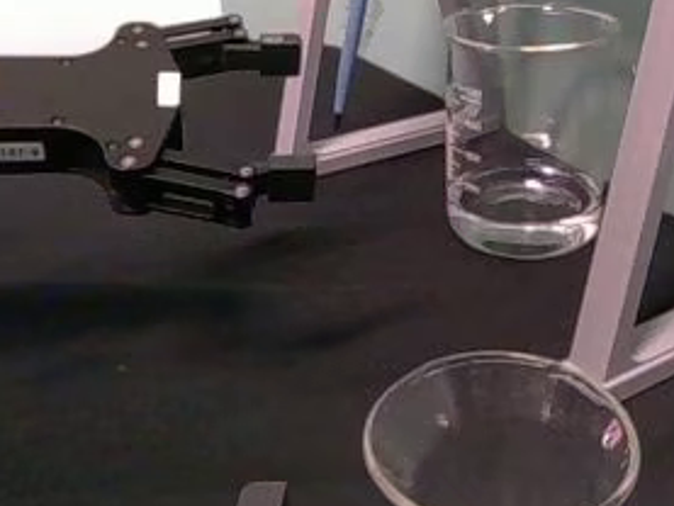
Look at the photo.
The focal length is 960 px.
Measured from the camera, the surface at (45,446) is 39.3 cm away.
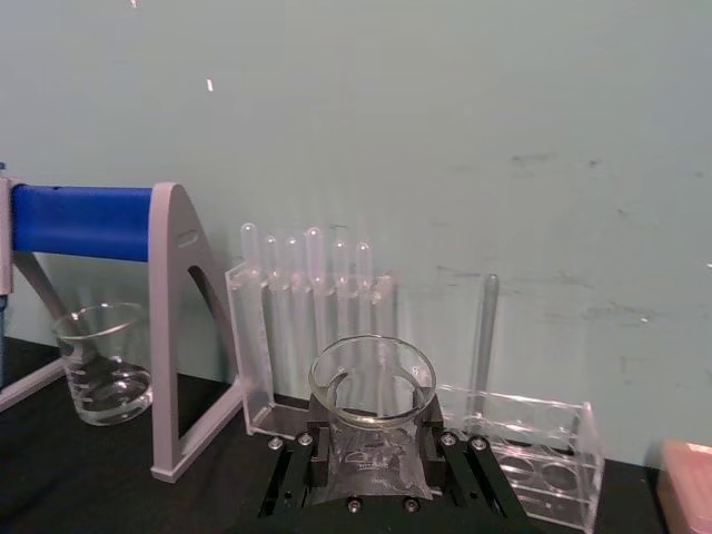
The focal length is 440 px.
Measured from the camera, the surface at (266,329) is 50.0 cm away.
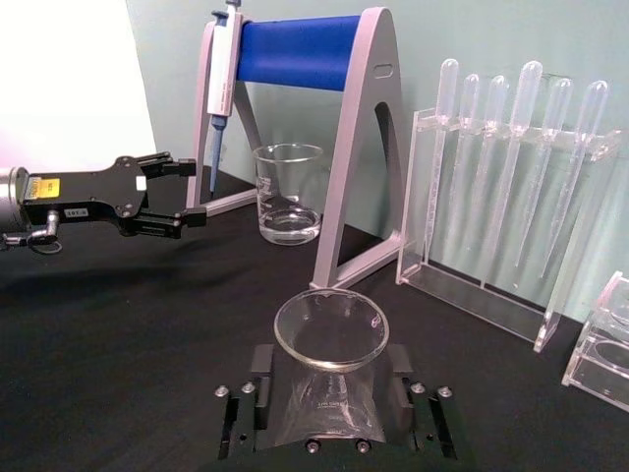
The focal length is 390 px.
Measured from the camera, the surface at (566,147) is 28.4 cm away.
